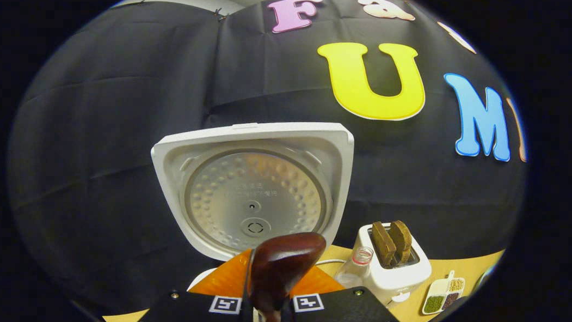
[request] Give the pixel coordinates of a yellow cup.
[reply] No yellow cup in view
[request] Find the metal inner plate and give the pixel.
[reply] (254, 196)
